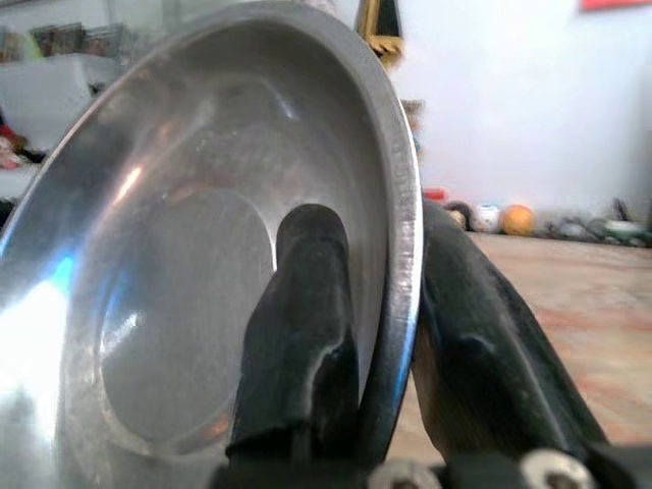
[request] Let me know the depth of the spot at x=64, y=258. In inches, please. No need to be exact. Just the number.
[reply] 7
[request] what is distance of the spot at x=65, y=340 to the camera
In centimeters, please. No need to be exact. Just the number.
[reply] 17
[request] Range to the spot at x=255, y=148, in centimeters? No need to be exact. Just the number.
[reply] 15
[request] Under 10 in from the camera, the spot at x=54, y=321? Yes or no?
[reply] Yes
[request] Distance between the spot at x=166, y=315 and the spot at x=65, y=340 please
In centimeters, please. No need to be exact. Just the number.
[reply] 6
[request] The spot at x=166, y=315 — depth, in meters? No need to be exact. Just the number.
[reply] 0.15
